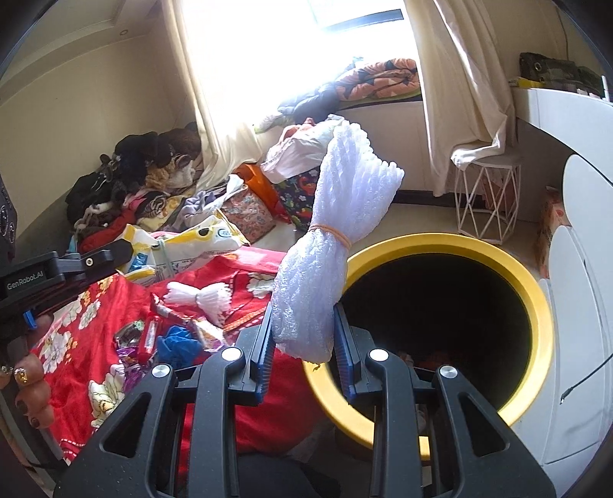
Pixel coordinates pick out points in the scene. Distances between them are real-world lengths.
The direct distance between pixel [333, 207] and pixel [444, 247] works out to 21.9 cm.
The depth of pixel [333, 207] is 13.1 cm.
From the viewpoint of this photo, pixel [486, 325] is 24.0 cm away.
The estimated distance from pixel [486, 325] to pixel [381, 116] is 123.1 cm.
Pixel [444, 247] sits 27.0 cm from the camera.
The front-to-back separation from pixel [354, 375] back to pixel [381, 116] is 103.7 cm.
The image puts pixel [224, 69] at a depth of 134.4 cm.
The camera is separated from pixel [331, 104] by 117.3 cm.
